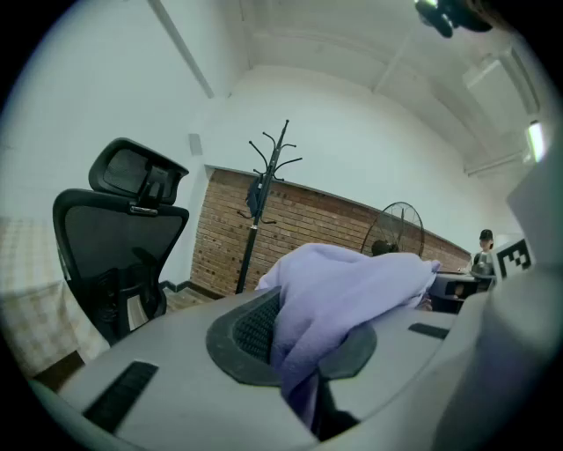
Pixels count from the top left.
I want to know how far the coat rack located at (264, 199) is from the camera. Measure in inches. About 34 inches.
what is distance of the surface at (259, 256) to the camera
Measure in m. About 1.29 metres.
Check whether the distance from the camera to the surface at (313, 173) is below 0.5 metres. No.
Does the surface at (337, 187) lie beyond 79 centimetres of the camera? Yes.
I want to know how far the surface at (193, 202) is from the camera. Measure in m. About 1.19 metres.
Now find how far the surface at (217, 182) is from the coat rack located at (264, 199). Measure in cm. About 78 centimetres.
